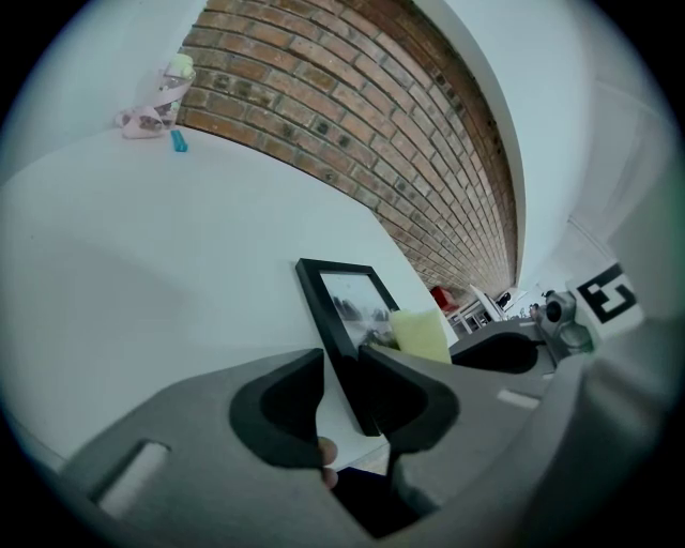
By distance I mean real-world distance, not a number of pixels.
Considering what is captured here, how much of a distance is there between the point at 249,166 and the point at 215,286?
29.8 cm

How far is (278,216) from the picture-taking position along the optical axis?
19.6 cm

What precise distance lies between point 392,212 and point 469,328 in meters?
1.759

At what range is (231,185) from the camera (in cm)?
18.4

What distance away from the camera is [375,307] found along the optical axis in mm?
172

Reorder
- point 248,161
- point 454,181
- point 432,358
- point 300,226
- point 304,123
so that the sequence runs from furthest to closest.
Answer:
point 454,181, point 304,123, point 248,161, point 300,226, point 432,358

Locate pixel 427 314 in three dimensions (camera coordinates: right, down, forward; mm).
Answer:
(69, 35, 120)

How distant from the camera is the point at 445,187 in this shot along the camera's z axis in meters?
0.634

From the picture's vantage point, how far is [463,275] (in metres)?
1.394

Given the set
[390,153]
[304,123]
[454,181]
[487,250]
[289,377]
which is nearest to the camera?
[289,377]

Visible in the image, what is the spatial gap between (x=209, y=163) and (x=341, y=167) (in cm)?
40.4

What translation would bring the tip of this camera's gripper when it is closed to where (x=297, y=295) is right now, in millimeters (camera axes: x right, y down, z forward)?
(-45, -33, 20)

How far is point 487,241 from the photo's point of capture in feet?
3.558

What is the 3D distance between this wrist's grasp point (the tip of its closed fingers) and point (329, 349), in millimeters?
18

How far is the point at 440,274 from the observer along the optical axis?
121.8 centimetres

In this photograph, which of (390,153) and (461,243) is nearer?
(390,153)

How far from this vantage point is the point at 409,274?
33.8 centimetres

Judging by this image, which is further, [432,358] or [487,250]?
[487,250]

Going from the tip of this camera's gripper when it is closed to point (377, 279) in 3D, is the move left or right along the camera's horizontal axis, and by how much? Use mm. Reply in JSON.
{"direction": "right", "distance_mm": 38}

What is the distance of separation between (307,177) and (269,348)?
0.484 m

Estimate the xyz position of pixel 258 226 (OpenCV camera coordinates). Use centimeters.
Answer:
(-9.1, -4.9, 16.0)

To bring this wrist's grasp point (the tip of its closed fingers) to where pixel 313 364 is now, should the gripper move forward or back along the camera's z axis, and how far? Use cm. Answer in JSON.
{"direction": "back", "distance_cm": 2.9}

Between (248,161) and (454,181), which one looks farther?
(454,181)

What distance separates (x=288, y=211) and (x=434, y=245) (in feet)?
3.132

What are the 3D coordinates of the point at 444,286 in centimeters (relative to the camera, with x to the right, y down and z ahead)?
(100.1, 15.0, 142.4)

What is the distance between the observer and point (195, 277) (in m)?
0.086

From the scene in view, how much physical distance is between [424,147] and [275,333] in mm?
729
